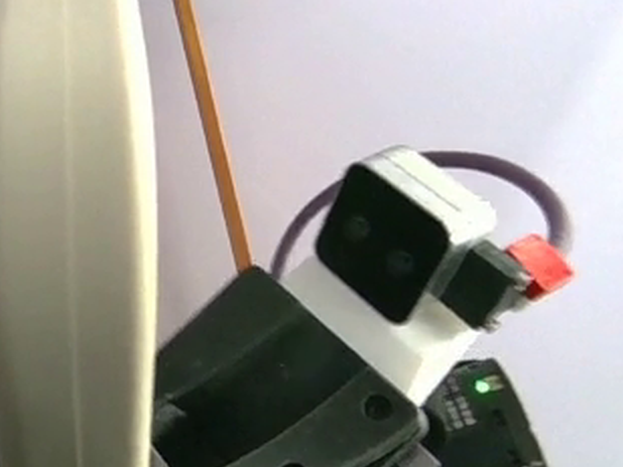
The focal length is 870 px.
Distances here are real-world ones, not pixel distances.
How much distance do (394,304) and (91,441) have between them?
8.47 inches

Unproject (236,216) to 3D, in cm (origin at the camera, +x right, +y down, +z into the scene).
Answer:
(-5.1, -1.2, 60.2)

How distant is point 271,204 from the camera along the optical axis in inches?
30.51

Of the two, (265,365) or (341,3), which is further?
(341,3)

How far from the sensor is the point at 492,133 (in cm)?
78.9

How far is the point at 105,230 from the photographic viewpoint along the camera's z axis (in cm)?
6.9

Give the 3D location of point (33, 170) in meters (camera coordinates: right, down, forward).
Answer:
(-0.021, -0.005, 0.066)

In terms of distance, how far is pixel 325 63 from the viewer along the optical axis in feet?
2.57

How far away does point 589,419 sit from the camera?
79.0cm

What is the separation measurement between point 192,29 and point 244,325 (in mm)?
406

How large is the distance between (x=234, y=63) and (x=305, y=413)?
1.836ft

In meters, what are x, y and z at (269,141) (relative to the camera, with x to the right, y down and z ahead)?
(-0.039, -0.078, 0.776)

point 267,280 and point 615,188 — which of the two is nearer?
point 267,280

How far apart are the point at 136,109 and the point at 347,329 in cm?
21.9

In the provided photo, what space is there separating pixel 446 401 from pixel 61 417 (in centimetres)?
27.1

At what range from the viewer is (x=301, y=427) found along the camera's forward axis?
0.817 ft

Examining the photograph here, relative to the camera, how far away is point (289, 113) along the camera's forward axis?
0.78 meters

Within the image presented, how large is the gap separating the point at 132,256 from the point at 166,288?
0.70 m

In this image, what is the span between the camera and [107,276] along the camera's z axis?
0.228 feet

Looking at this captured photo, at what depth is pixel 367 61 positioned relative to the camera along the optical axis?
0.78 m

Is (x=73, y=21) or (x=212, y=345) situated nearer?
(x=73, y=21)

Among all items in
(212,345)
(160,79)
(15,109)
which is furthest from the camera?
(160,79)

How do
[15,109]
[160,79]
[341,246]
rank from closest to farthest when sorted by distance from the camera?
[15,109] < [341,246] < [160,79]
